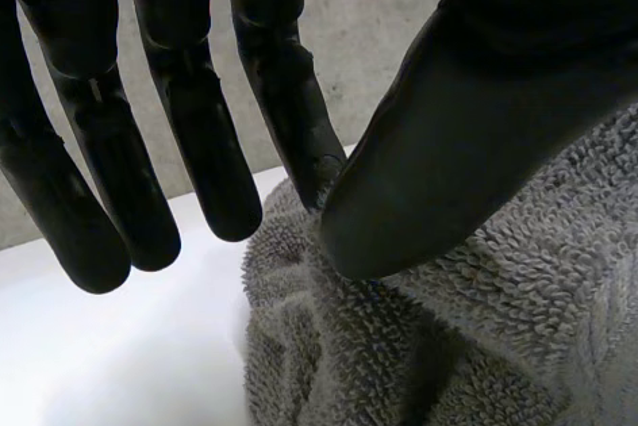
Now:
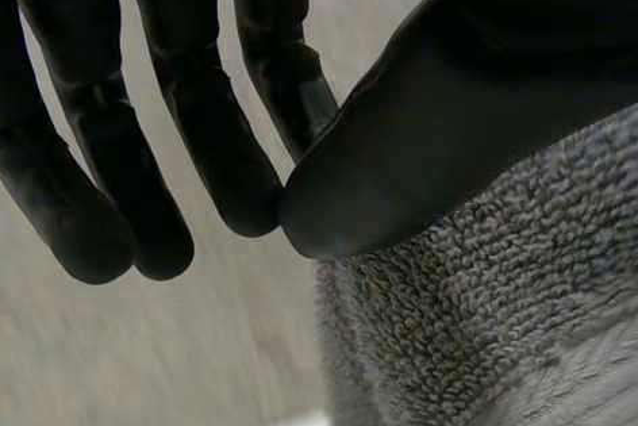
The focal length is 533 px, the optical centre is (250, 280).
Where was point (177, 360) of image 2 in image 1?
hidden
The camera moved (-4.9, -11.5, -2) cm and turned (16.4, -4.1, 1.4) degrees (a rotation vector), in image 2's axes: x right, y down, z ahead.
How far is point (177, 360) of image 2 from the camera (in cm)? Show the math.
Match in image 1: hidden, so can't triangulate
Estimated depth ≈ 65.9 cm
